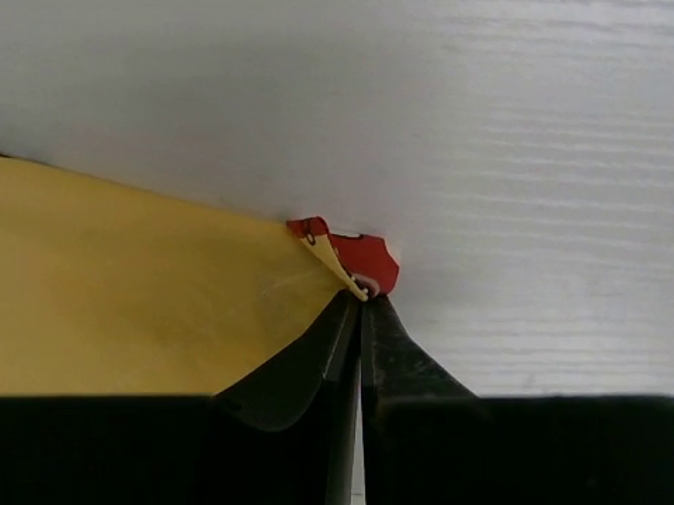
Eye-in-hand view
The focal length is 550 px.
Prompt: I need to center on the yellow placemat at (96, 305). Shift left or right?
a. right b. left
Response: b. left

